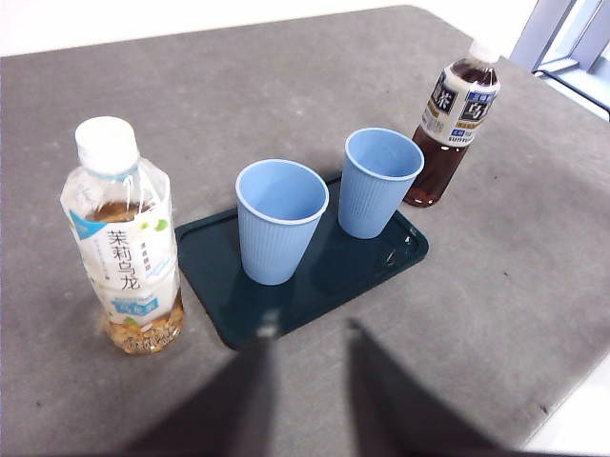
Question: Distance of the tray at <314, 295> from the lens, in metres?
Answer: 0.444 m

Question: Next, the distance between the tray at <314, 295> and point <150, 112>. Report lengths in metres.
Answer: 0.356 m

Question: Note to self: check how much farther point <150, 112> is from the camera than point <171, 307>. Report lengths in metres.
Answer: 0.248 m

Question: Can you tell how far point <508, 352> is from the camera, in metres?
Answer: 0.444 m

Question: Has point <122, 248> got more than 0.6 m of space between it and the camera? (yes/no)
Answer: No

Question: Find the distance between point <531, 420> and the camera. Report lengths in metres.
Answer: 0.399 m

